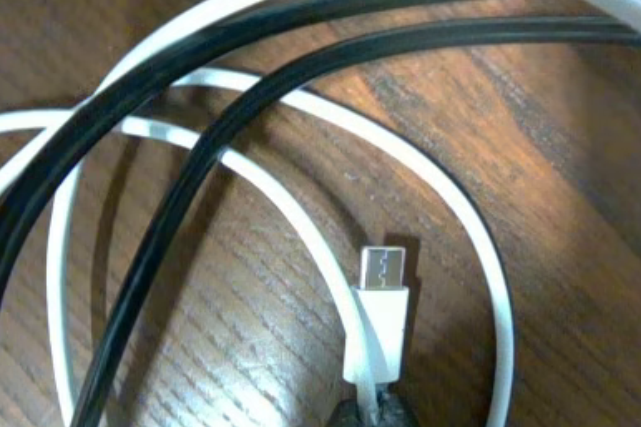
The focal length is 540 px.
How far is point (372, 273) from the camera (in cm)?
9.5
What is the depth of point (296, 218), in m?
0.095
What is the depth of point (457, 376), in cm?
9.6
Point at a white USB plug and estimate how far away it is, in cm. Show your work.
Position in the image: (382, 296)
Opposite edges: (380, 246), (380, 382)
Apparent size = 382 - 246 = 136 px
Real size ~ 2.4 cm
Distance = focal length * real size / apparent size = 540 * 2.4 / 136 = 9.5 cm
